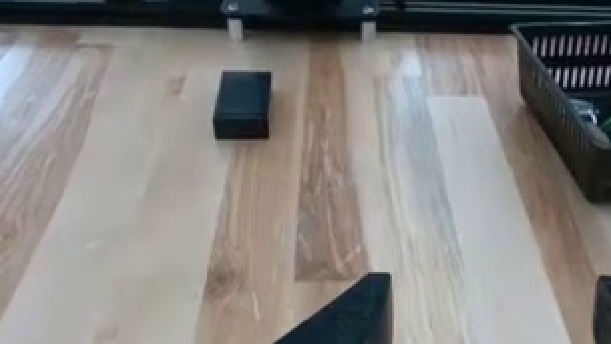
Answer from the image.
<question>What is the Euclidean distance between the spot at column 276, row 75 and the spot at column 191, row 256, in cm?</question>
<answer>19.4 cm</answer>
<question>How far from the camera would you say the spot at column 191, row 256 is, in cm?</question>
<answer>35.3 cm</answer>
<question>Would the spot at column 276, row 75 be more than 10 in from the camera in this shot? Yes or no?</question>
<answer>Yes</answer>
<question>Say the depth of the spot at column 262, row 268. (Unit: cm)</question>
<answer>34.3 cm</answer>
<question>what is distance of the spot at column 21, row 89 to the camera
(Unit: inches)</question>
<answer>19.4 in</answer>
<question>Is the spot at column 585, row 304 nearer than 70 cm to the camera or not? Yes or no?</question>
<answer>Yes</answer>
